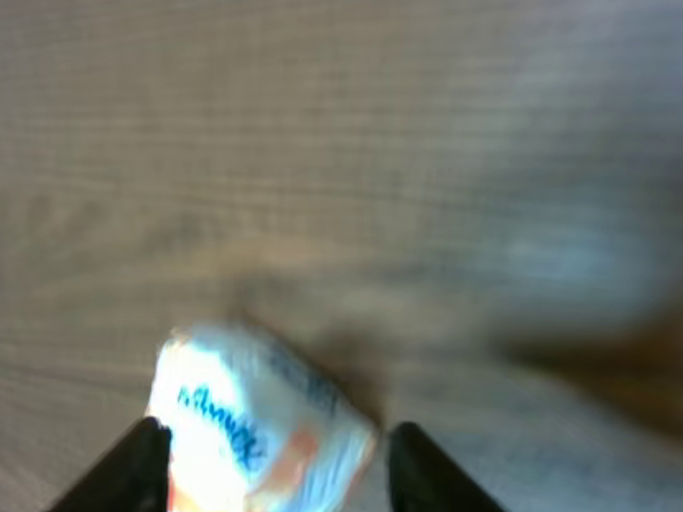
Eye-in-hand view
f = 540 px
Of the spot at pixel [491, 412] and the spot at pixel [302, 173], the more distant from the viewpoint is the spot at pixel [302, 173].
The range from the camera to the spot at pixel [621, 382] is 0.11m.
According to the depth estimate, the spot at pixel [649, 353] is 0.10m from the camera.
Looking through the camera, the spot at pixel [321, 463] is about 0.12m away.
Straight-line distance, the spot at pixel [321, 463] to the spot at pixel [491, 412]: 0.04m.
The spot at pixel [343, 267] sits 0.14m from the camera.
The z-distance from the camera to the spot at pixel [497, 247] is 0.12m.
